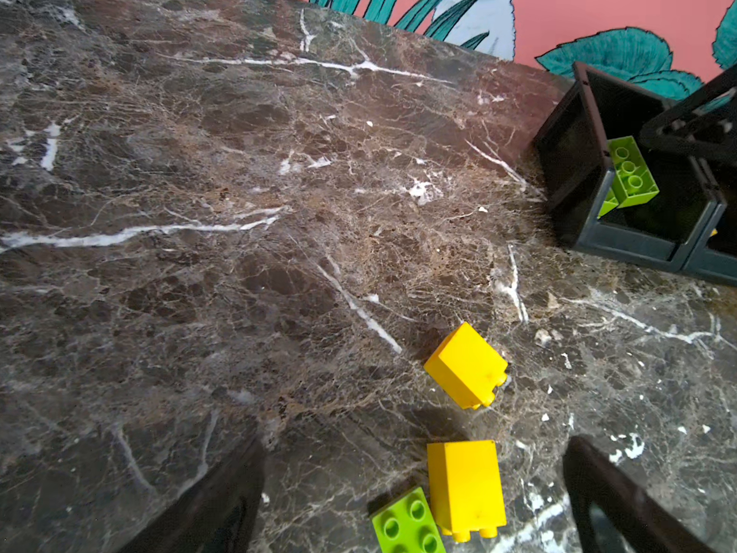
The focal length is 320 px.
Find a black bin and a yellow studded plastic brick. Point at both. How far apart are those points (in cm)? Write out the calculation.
Black bin: pixel (575, 183), depth ≈ 28.9 cm
Yellow studded plastic brick: pixel (465, 482), depth ≈ 17.2 cm
Difference in the image plane ≈ 21.8 cm
Depth difference = 28.9 − 17.2 = 11.7 cm
Total distance = √(difference in the image plane² + depth difference²) = √(21.8² + 11.7²) = 24.7 cm
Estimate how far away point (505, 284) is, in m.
0.277
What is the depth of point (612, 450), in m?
0.236
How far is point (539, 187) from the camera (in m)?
0.347
